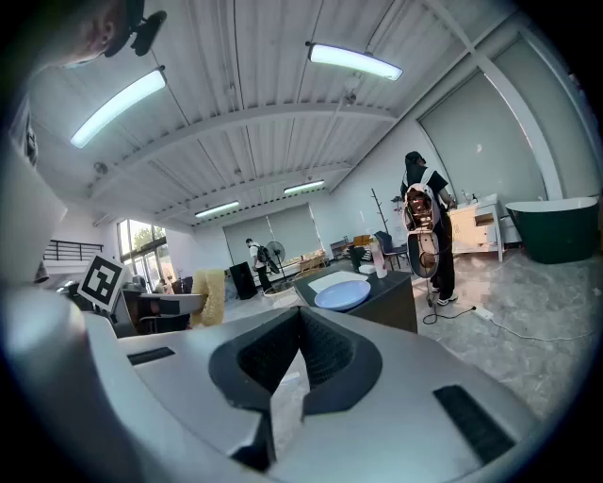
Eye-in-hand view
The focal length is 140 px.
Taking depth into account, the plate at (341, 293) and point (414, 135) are 3.3 m apart.
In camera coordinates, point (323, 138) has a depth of 2.4 m.
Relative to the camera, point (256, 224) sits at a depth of 4.8 m.
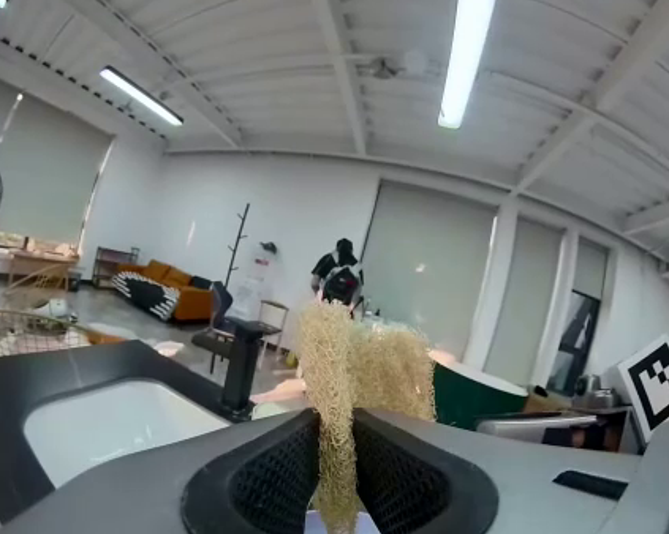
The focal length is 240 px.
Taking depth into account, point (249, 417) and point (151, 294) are 3.2 m apart.
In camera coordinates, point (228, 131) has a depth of 3.1 m.
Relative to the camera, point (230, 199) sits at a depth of 3.4 m.
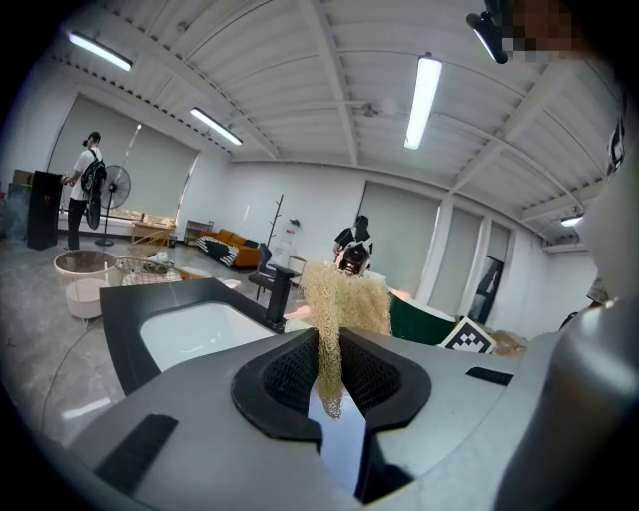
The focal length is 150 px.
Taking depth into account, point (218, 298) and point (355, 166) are 3.1 m apart.
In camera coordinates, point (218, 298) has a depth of 0.5 m.
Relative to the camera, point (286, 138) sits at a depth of 2.6 m.
